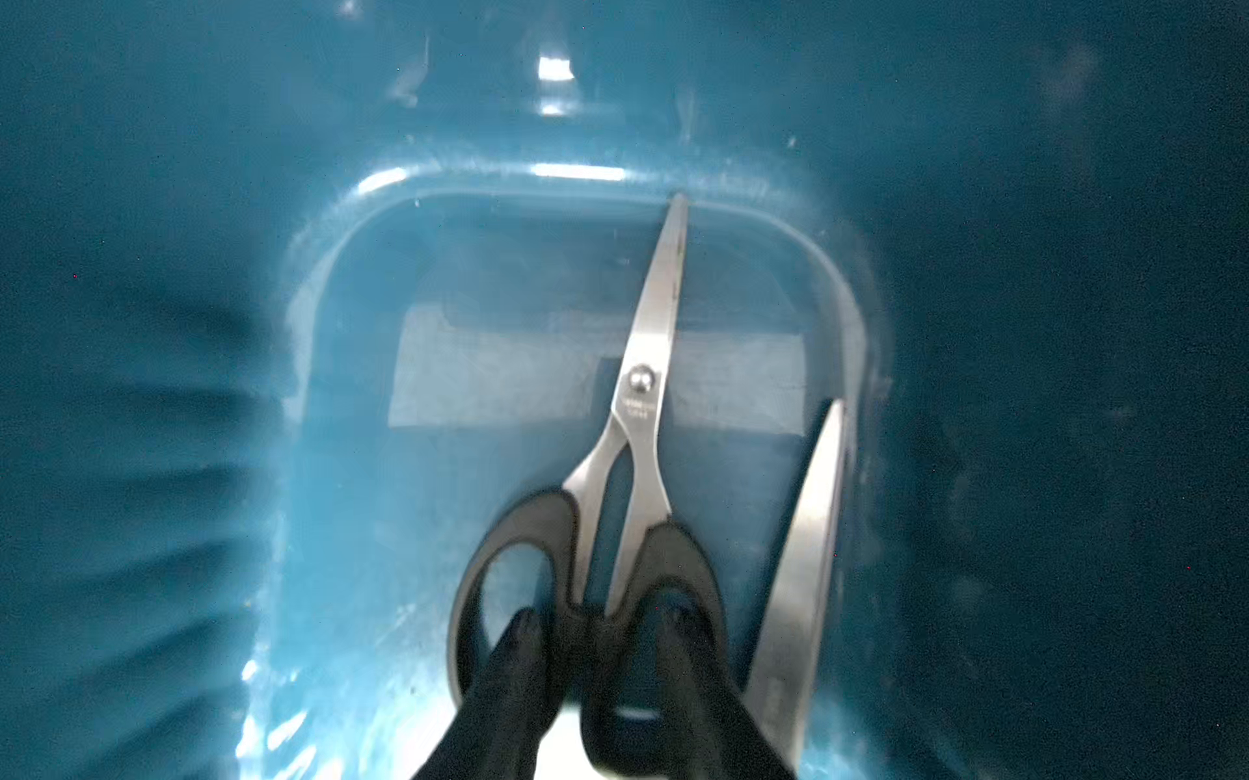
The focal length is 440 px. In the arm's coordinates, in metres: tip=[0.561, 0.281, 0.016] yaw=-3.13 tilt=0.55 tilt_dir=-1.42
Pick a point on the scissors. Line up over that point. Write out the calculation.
Scissors: pixel (553, 521)
Going straight down, the gripper lands at: (610, 626)
Gap right in the image ~ -0.013 m
Gap up in the image ~ 0.021 m
Image right, in the arm's axes = (cos(yaw), sin(yaw)) = (cos(-3.13), sin(-3.13)) = (-1.000, -0.012)
Image up, in the arm's axes = (-sin(yaw), cos(yaw)) = (0.012, -1.000)
Move = gap right * image right + gap up * image up = -0.013 * (-1.000, -0.012) + 0.021 * (0.012, -1.000) = (0.013, -0.021) m
New position = tip + move = (0.561, 0.281) + (0.013, -0.021) = (0.574, 0.260) m
Length of the move = sqrt(0.013**2 + (-0.021)**2) = 0.025 m
Already lined up (within 0.02 m)? 0.025 >= 0.02, so no
